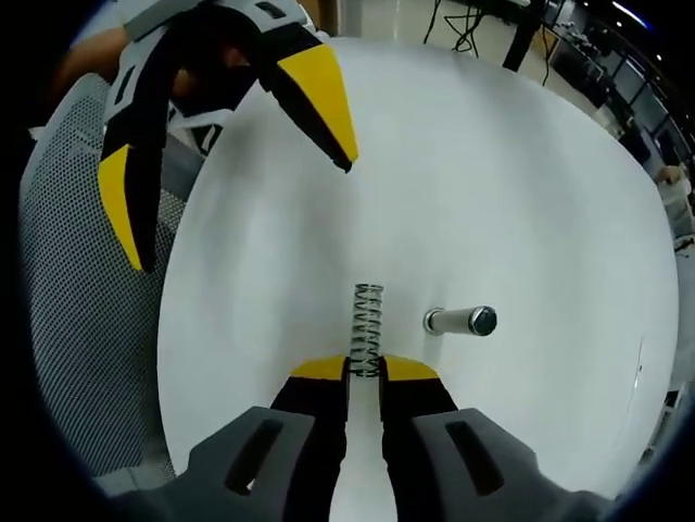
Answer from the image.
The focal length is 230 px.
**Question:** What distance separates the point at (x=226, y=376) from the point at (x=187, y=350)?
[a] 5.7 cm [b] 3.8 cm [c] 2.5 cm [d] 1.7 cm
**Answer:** b

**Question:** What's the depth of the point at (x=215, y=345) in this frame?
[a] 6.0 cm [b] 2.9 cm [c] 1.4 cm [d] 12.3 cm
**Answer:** d

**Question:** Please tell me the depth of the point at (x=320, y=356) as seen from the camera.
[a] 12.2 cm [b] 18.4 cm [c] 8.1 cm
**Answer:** a

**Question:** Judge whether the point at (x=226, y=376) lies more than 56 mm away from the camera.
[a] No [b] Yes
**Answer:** b

